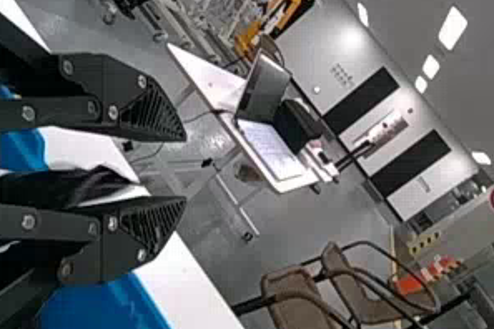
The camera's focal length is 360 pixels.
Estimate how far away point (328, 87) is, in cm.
876.1
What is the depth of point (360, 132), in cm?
907.7
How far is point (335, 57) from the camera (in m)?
8.616
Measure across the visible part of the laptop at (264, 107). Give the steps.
Physical size ≈ 36.6 cm
Edges: (256, 58), (275, 176)
Size in the image = √((275 − 256)² + (176 − 58)²) = 120 px
